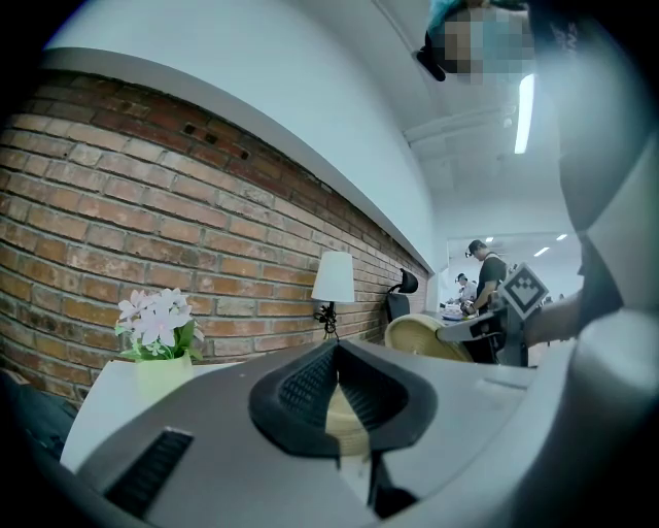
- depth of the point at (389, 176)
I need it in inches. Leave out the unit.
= 36.6
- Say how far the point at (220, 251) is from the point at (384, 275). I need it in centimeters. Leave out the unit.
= 103.8
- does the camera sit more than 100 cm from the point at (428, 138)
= yep
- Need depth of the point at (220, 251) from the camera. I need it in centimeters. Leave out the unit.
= 37.7
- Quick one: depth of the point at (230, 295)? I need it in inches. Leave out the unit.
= 15.4
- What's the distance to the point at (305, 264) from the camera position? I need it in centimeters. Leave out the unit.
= 59.5
